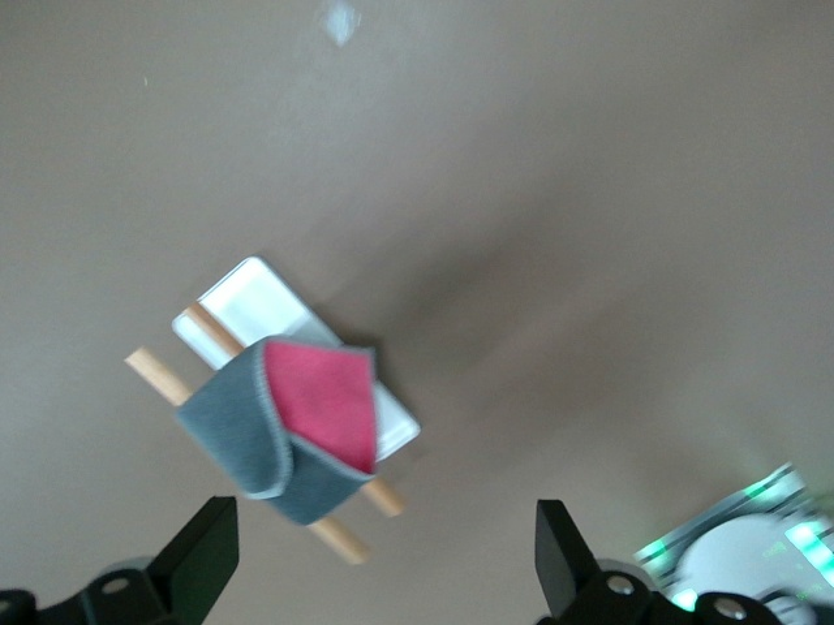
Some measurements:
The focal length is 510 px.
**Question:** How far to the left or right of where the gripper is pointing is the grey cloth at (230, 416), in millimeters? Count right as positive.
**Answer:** -125

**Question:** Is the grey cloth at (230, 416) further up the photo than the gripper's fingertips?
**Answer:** yes

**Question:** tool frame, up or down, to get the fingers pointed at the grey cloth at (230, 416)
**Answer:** down

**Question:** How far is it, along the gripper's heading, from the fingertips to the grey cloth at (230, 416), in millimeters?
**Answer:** 190

